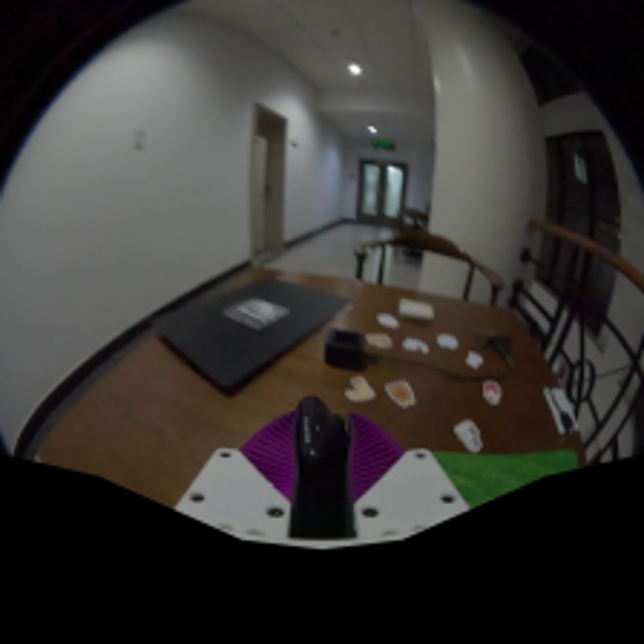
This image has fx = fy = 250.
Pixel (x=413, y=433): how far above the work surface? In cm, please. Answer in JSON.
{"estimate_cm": 0.0}
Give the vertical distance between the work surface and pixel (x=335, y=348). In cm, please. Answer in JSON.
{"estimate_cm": 2.7}
